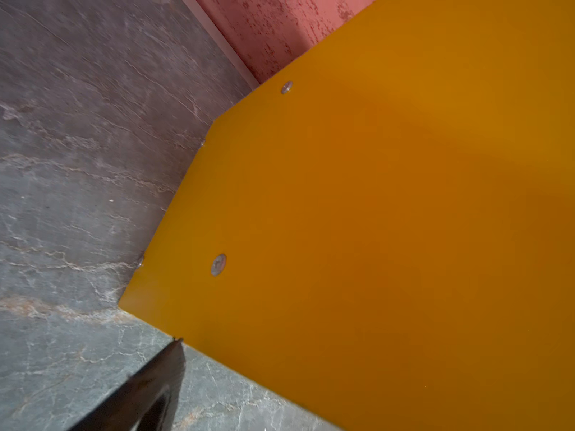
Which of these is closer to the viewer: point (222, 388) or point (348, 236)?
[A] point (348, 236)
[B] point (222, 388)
[A]
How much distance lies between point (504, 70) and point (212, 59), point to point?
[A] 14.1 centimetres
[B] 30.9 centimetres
[B]
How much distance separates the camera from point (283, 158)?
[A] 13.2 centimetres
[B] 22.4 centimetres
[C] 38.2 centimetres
[A]
